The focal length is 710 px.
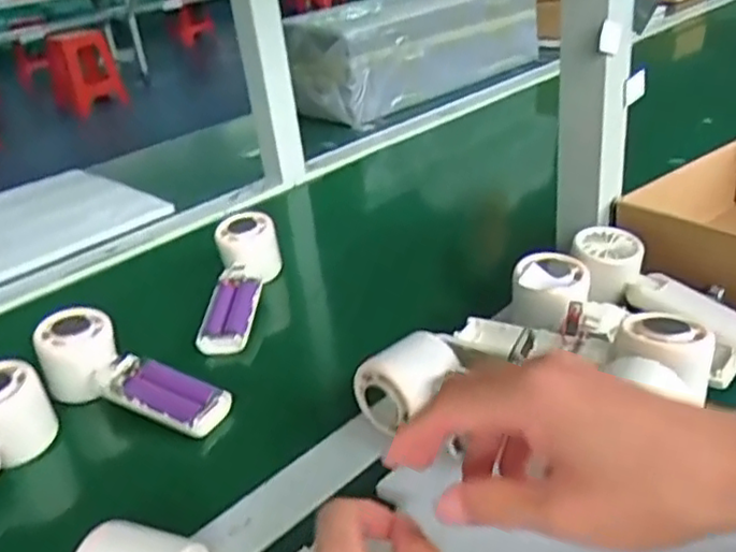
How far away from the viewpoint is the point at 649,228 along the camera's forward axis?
1.825 ft

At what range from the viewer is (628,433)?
25.1 centimetres

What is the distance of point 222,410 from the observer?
20.37 inches

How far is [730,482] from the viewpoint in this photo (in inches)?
9.70

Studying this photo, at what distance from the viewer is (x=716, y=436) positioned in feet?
0.827

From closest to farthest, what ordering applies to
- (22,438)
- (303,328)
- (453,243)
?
(22,438) < (303,328) < (453,243)

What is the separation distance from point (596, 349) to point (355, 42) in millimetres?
728

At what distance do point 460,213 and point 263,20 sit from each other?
2.917 feet

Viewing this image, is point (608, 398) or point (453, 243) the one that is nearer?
point (608, 398)

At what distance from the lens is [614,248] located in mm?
553

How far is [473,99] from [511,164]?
1.094 ft

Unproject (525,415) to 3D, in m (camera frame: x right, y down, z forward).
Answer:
(0.058, 0.052, 0.262)

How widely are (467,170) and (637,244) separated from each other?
3.016 feet

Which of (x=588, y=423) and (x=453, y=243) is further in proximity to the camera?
(x=453, y=243)

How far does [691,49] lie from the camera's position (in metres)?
1.742

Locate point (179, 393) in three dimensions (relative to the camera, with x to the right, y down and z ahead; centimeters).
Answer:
(-13.8, 8.6, 51.8)

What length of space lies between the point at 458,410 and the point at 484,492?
3.4cm

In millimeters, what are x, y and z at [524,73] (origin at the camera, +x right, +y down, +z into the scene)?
(293, -379, 1322)

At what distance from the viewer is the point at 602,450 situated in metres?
0.251

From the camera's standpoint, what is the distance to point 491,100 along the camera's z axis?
4.009 feet

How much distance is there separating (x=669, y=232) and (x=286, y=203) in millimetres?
496

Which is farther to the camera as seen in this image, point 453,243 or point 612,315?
point 453,243

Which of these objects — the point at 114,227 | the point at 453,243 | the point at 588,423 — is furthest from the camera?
the point at 453,243
